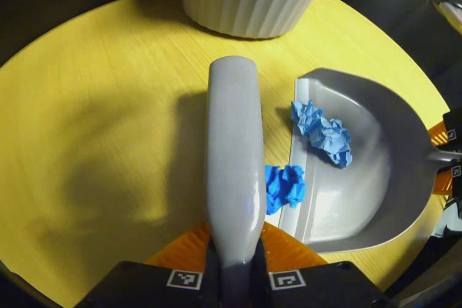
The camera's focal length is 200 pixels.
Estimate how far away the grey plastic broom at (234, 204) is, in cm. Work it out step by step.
Actual span ≈ 3.1 cm
Edge pixels: (206, 204), (265, 204)
Apparent span = 265 - 206 = 59 px
Depth = focal length * actual span / apparent span = 200 * 3.1 / 59 = 10.5 cm
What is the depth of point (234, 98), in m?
0.118
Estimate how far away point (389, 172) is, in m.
0.183
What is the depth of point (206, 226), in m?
0.119
